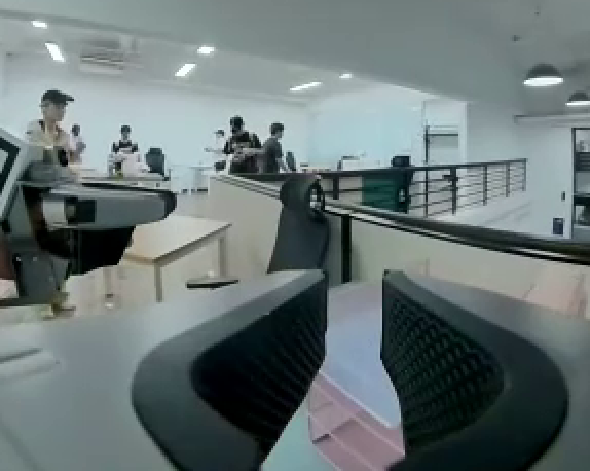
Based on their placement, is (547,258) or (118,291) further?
(118,291)

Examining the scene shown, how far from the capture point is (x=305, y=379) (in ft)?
0.348

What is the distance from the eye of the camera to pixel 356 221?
3.983ft

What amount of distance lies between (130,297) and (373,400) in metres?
2.695

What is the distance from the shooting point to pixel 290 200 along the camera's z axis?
1.345m

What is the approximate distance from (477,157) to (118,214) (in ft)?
20.051

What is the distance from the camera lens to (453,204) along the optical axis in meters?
4.888

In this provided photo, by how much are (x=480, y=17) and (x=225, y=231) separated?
4.535m

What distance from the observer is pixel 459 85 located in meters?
3.944

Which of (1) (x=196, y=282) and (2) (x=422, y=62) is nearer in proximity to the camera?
(1) (x=196, y=282)

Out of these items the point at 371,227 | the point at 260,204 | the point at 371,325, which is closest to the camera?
the point at 371,325

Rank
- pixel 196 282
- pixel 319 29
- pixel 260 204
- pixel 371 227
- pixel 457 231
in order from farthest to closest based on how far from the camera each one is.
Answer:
1. pixel 319 29
2. pixel 260 204
3. pixel 196 282
4. pixel 371 227
5. pixel 457 231

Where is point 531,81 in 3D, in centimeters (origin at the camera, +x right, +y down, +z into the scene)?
(292.9, -171.5, 279.6)

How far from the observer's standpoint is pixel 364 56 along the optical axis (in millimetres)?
2996

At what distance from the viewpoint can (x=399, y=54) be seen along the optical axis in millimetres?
3207

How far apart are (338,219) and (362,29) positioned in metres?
2.742

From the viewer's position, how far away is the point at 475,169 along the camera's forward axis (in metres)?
5.106

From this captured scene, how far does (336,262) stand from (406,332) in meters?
1.226

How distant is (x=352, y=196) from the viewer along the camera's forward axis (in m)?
3.610

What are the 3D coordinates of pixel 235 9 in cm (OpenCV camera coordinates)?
(-60.1, -187.8, 220.0)

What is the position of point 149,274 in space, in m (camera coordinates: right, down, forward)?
(-0.668, 0.203, 1.472)

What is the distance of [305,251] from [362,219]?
25.4cm
